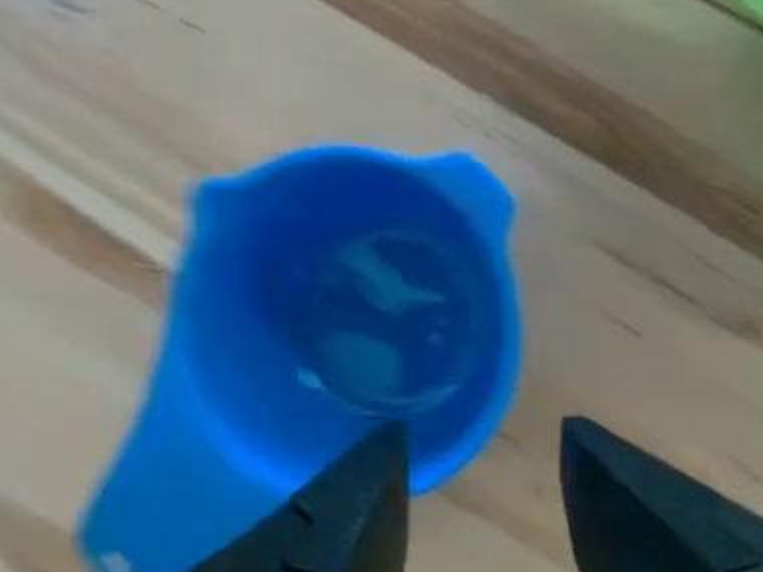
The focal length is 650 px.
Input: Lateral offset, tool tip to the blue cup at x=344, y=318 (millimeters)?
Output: Left: 33 millimeters.
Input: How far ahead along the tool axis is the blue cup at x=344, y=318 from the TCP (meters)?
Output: About 0.067 meters.
